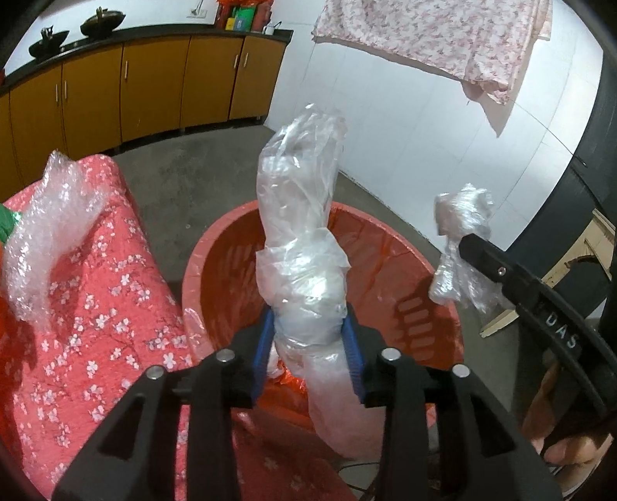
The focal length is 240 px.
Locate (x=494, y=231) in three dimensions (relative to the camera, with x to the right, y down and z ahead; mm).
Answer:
(940, -101, 932)

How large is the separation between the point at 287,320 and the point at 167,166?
134.6 centimetres

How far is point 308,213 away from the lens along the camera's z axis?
10.9cm

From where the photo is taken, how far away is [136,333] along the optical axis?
0.126 m

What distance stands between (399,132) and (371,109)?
0.213 metres

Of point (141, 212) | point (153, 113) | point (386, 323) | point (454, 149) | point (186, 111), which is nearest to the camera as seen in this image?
point (386, 323)

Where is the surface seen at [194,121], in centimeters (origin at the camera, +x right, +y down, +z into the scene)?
(-78.1, -89.0, 132.7)

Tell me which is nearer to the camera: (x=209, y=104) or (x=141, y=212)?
(x=141, y=212)

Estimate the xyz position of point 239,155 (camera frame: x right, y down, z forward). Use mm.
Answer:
(-422, -587, 1340)

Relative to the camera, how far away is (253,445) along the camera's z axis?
0.339 ft

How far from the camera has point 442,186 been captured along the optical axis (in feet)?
3.478

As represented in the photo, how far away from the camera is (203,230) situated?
34.42 inches

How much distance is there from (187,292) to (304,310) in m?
0.100

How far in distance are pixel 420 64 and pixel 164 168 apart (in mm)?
1458

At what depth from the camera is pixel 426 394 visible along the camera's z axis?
6.2cm

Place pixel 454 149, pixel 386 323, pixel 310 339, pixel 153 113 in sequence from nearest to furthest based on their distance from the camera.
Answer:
pixel 310 339
pixel 386 323
pixel 454 149
pixel 153 113

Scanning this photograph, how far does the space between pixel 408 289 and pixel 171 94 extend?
1.607 meters

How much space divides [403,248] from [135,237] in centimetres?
30.5

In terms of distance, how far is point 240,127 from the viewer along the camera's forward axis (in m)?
1.633

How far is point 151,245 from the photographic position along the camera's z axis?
0.754 meters

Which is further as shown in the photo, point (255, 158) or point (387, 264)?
point (255, 158)

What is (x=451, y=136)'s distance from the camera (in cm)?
91.4

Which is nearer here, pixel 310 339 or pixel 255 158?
pixel 310 339
